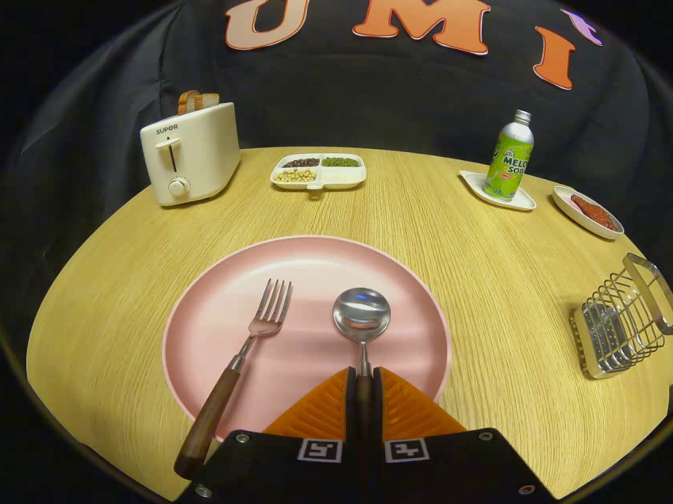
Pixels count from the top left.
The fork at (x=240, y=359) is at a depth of 15 centimetres.
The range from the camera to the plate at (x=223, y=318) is 19 centimetres.
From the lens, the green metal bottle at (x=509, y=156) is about 33 centimetres away.
